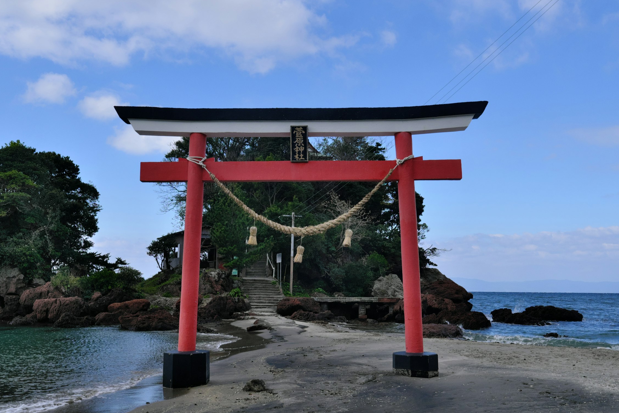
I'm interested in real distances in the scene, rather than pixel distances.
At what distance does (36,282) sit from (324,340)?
22.4 m

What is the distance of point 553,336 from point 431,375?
16.6 metres

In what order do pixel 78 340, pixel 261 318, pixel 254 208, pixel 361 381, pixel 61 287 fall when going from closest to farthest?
pixel 361 381
pixel 78 340
pixel 261 318
pixel 61 287
pixel 254 208

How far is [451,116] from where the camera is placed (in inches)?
327

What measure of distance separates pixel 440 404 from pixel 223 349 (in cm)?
893

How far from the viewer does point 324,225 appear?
8966 millimetres

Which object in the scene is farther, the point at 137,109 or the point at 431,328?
the point at 431,328

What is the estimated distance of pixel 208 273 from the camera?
28269 millimetres

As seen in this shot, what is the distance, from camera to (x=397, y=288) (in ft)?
109

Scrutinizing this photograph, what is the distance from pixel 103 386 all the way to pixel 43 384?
1.37m

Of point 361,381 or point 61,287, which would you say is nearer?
point 361,381

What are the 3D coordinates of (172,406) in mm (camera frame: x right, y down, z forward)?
(-2015, 2937, 6627)

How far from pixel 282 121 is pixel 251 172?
1044 mm

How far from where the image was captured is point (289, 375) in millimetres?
8731

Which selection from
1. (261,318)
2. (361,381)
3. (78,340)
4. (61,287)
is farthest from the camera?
(61,287)

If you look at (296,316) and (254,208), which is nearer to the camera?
(296,316)

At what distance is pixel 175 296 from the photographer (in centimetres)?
2858

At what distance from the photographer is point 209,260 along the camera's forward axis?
37.0 meters

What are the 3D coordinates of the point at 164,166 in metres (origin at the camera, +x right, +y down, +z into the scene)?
(-2.55, -0.69, 8.16)

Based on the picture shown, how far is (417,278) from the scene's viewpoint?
26.5ft

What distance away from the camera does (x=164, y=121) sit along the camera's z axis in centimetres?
818

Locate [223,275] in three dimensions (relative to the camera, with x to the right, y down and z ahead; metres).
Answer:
(-5.29, 4.23, 28.13)

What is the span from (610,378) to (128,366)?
33.8 ft
